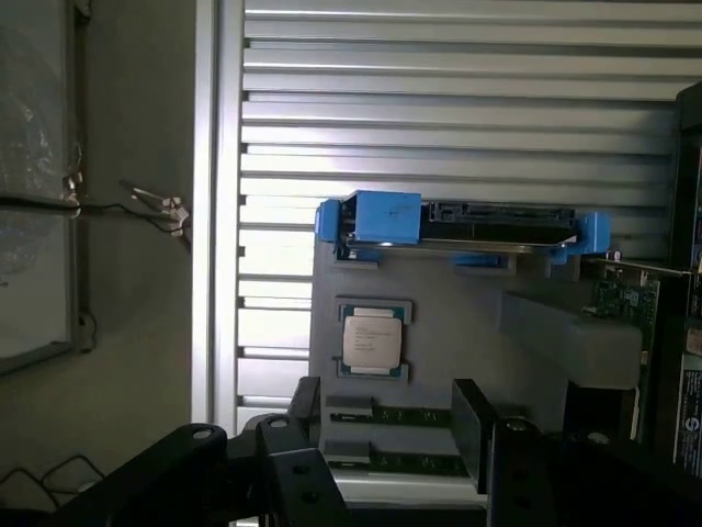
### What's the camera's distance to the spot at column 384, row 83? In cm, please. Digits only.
33.0

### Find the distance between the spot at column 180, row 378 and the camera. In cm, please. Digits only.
117.1

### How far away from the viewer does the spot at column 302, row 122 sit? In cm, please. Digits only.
33.4

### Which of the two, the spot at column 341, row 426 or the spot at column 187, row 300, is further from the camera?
spot at column 187, row 300

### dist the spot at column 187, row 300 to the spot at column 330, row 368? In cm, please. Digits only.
93.0

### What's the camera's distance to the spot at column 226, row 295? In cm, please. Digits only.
34.1

